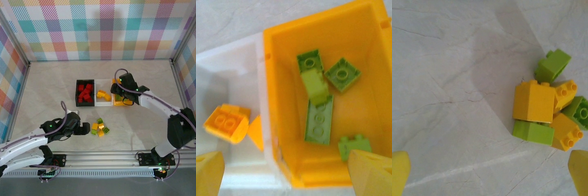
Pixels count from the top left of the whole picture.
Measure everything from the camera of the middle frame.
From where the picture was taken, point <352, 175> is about 9.0 cm away.
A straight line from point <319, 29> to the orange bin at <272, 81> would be 7.6 cm long.
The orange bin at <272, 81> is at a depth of 16.4 cm.
